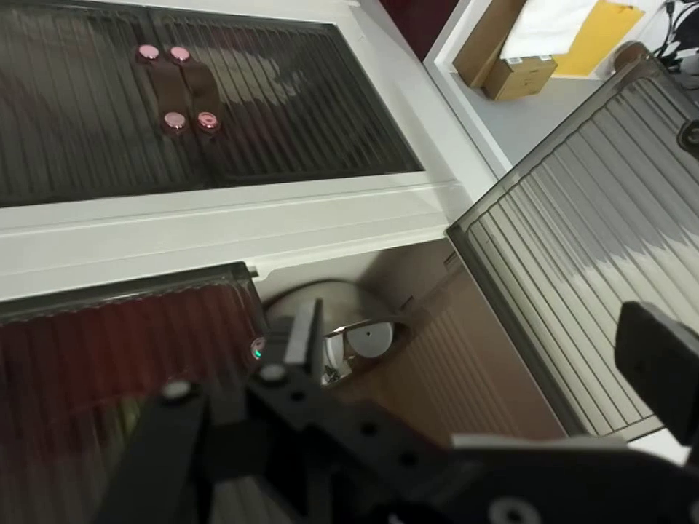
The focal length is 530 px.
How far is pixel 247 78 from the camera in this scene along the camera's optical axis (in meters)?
0.49

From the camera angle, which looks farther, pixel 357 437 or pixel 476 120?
pixel 476 120

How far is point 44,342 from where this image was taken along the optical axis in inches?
11.45

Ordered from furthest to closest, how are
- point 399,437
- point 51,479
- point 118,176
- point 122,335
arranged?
point 118,176 → point 122,335 → point 51,479 → point 399,437

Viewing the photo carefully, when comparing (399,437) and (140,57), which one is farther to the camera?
(140,57)

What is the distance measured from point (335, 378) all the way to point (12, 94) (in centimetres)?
33.1

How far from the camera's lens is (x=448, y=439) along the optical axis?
0.55m

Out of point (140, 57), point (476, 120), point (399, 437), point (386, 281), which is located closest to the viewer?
point (399, 437)

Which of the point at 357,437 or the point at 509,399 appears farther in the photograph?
the point at 509,399

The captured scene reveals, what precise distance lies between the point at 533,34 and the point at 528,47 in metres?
0.04

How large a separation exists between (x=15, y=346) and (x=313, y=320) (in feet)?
0.72

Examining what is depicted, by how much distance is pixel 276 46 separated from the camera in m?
0.53

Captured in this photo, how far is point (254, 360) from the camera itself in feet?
1.08

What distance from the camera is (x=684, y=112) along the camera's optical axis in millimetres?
325

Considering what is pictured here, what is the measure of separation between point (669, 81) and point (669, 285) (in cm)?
12.9

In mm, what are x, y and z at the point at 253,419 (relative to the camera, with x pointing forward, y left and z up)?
(112, 20, -33)

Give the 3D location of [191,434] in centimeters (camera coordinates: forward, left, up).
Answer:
(9.6, 2.8, -3.1)

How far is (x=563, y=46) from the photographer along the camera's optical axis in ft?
3.93

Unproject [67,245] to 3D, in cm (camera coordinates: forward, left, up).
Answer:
(32.1, 16.7, 1.0)

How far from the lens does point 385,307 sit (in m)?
0.54

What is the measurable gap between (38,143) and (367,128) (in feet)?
0.88

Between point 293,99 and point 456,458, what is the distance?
1.477 feet

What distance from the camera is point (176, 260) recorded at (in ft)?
1.13
